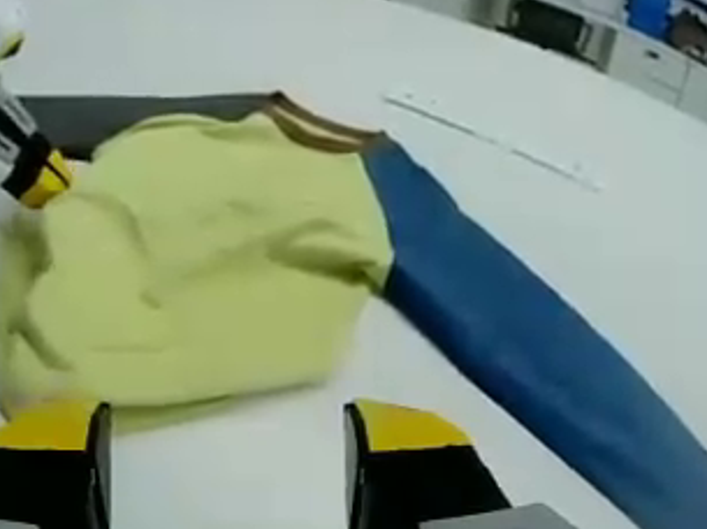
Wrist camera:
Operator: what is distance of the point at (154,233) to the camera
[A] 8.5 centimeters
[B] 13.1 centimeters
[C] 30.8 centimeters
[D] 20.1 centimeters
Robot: C
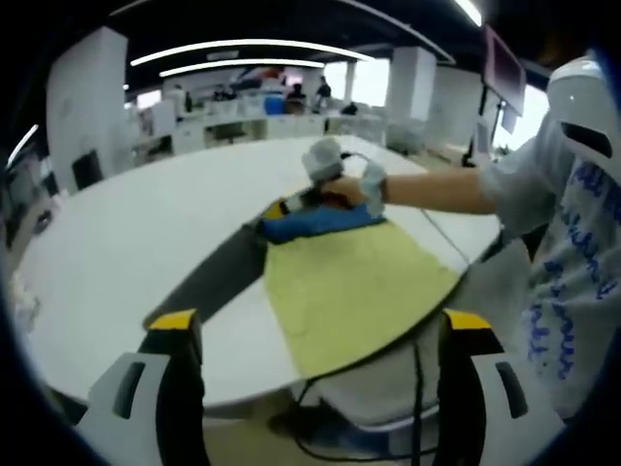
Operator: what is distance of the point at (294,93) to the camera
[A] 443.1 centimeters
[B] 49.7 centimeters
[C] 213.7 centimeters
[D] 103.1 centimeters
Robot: A
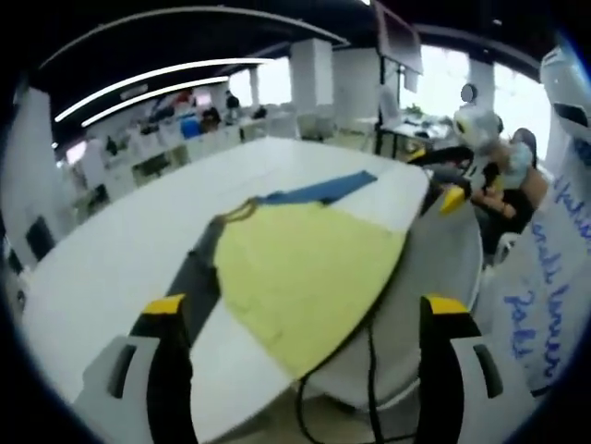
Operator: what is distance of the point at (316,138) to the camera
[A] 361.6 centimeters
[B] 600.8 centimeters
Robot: A
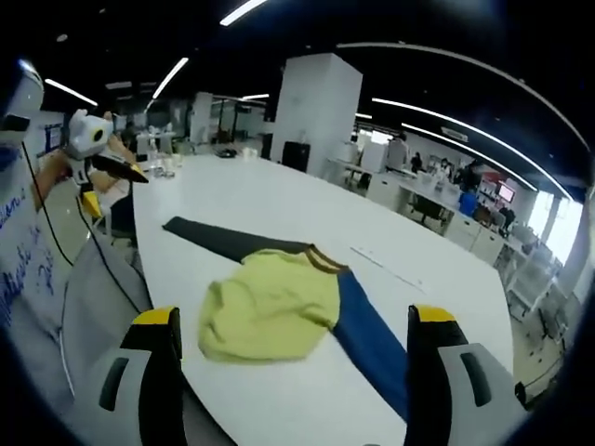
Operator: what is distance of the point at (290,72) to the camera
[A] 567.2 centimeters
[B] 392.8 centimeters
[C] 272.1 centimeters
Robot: C
